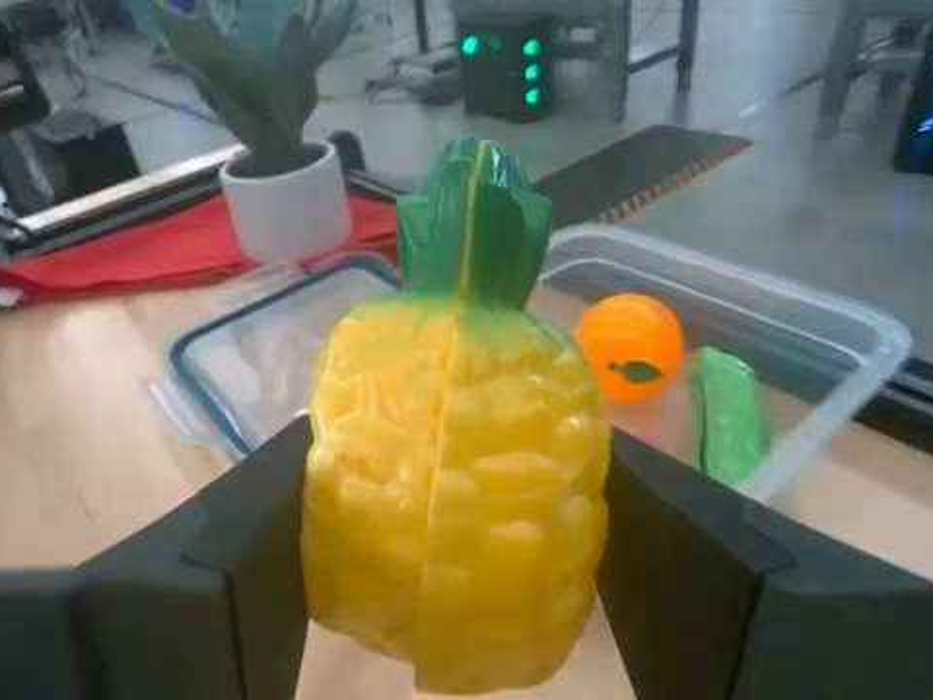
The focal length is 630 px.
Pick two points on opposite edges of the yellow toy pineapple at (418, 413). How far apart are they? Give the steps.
Real span ≈ 4.1 cm
Endpoints: (312, 408), (607, 424)
Span in pixels = √((607 − 312)² + (424 − 408)²) = 295 px
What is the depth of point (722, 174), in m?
2.485
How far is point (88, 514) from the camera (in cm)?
32.9
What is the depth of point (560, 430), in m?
0.082
